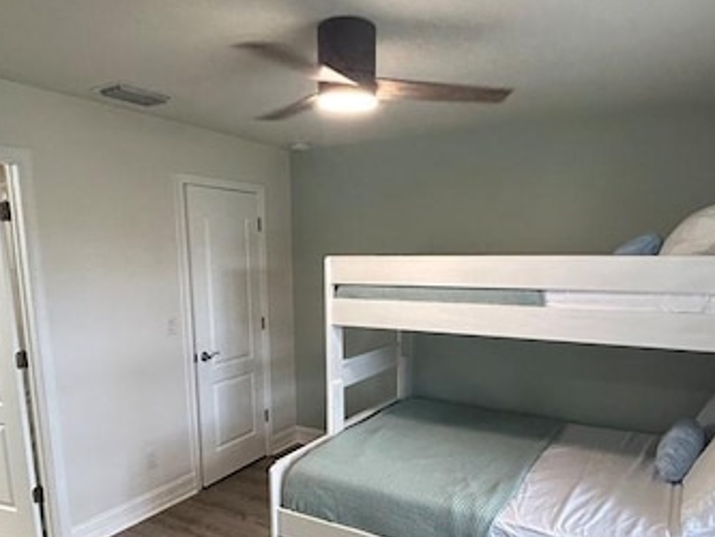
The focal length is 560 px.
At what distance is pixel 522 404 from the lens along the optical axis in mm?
3663

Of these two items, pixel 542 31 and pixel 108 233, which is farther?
pixel 108 233

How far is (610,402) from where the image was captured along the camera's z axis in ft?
11.1

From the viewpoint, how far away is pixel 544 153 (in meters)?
3.67

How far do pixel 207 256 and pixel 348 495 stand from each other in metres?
1.98

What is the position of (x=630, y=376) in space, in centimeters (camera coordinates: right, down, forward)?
(165, 68, 334)

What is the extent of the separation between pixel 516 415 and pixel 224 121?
258 cm

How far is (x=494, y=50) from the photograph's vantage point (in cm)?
237

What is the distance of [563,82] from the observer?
2824 mm

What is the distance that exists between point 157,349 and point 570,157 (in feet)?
9.18

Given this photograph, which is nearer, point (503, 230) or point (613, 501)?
point (613, 501)

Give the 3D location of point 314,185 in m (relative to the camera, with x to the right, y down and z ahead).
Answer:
(-0.33, -0.59, 4.49)

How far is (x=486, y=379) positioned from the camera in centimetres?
379

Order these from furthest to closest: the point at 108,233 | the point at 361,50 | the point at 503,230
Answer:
the point at 503,230
the point at 108,233
the point at 361,50

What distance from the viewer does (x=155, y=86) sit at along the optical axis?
2.82 meters

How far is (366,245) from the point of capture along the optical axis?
4.27m

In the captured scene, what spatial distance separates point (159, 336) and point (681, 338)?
279cm

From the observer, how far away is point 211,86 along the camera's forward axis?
283 centimetres

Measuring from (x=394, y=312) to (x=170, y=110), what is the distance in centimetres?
171

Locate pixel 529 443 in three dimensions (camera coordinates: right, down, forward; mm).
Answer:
(938, 975, 2946)

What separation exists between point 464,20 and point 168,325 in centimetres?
241

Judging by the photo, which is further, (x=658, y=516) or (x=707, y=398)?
(x=707, y=398)

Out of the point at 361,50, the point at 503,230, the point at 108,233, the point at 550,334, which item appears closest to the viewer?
the point at 361,50
